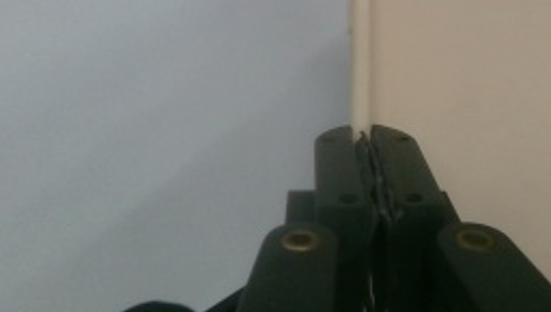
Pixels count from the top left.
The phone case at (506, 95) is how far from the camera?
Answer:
0.102m
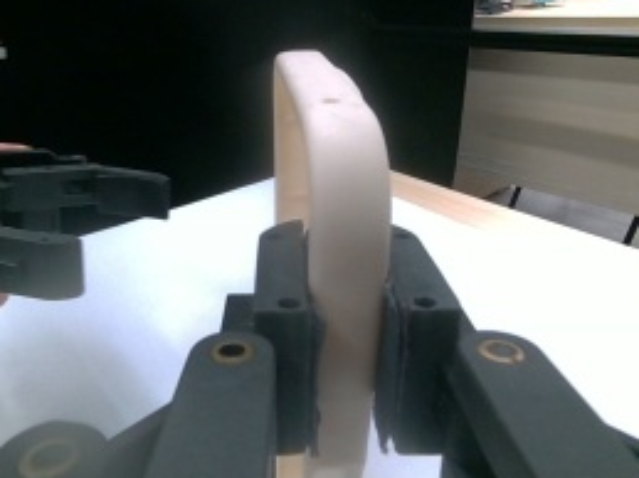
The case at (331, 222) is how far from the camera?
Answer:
0.079m
